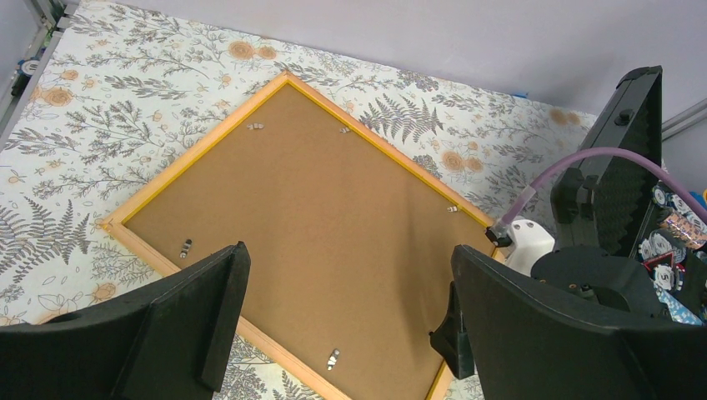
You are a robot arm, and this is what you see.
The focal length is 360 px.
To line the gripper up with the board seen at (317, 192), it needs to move 5.1 centimetres left.
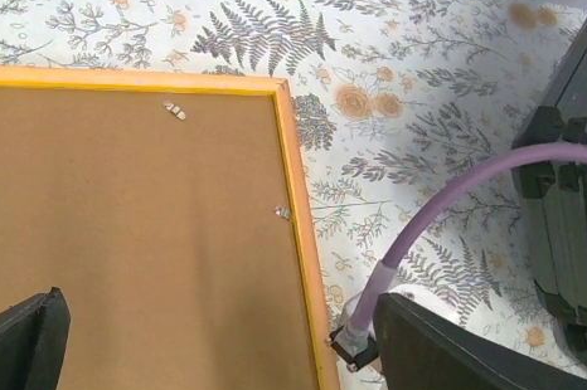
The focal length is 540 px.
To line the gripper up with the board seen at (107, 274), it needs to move 9.3 centimetres left.
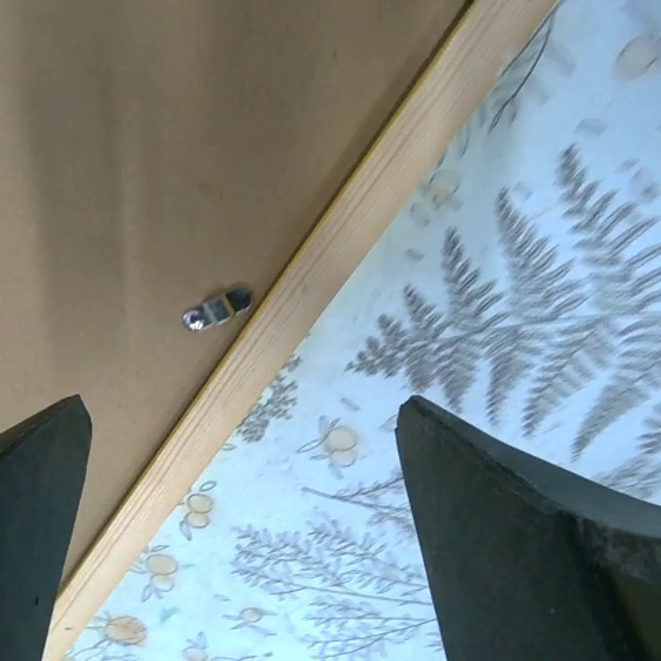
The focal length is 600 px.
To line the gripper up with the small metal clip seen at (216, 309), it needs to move 0.8 centimetres left.
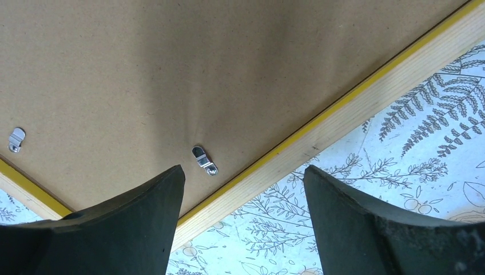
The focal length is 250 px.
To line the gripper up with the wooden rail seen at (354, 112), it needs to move 6.3 centimetres right.
